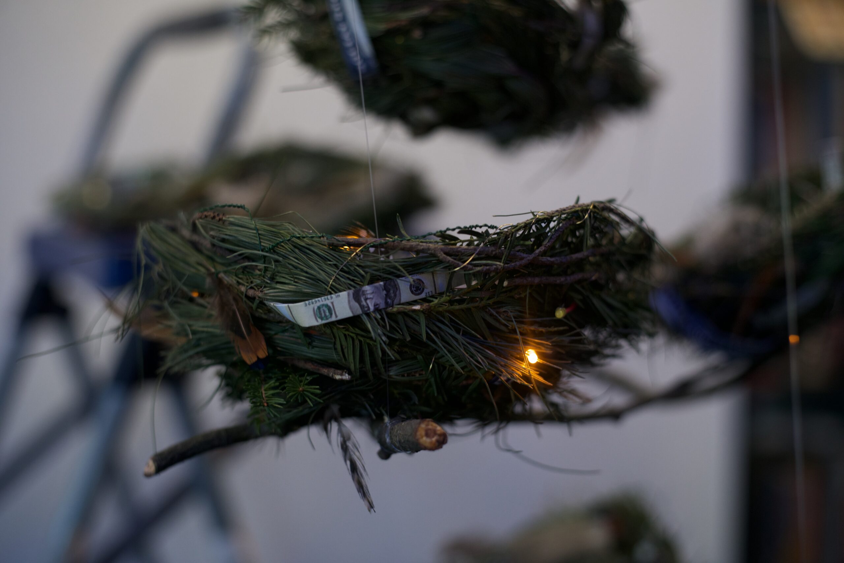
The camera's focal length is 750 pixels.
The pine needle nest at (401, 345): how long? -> approx. 42.5 cm
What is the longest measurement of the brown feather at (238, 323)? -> approx. 7.9 cm
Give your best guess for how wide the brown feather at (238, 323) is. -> approx. 2.4 cm
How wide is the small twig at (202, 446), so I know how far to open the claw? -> approx. 1.6 cm
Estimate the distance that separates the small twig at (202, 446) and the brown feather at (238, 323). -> approx. 11.5 cm
